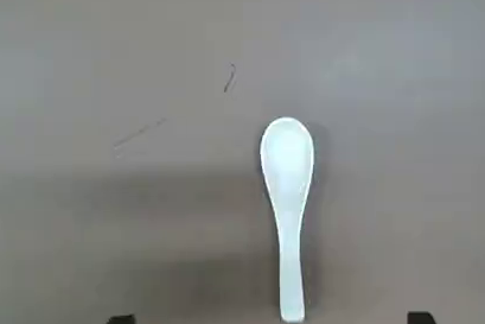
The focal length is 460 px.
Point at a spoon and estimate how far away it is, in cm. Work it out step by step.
Location: (285, 143)
Edge pixels: (286, 118), (286, 322)
Span in the image = 322 - 118 = 204 px
Real span: about 14.7 cm
Distance = focal length * real span / span in the image = 460 * 14.7 / 204 = 33.1 cm
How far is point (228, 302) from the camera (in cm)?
33.4
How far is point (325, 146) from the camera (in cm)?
32.5
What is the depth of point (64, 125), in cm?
32.6
